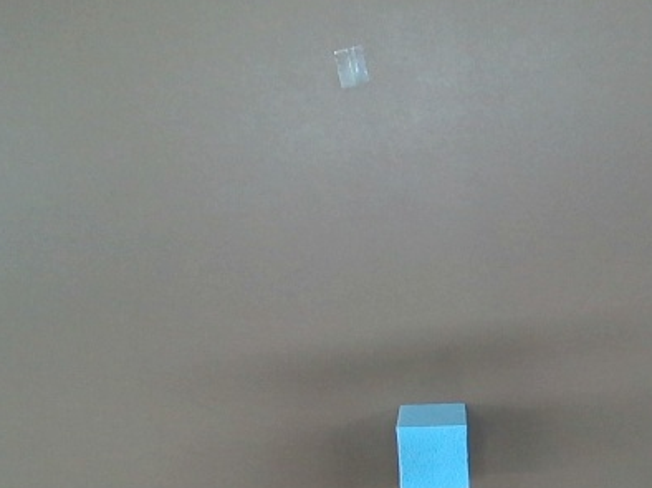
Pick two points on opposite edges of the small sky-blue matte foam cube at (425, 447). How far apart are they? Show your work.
Physical size ≈ 5.5 cm
Edge pixels: (399, 449), (465, 446)
Size in pixels = √((465 - 399)² + (449 - 446)²) = 66 px
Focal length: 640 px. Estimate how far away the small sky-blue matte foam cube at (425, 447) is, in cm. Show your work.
Distance = focal length × physical size / size in pixels = 640 × 5.5 / 66 = 53.3 cm
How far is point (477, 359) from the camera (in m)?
0.584
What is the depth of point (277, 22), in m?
0.525
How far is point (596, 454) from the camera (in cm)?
60.1
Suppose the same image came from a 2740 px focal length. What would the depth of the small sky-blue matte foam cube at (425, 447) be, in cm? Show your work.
Distance = focal length × physical size / size in pixels = 2740 × 5.5 / 66 = 228.3 cm
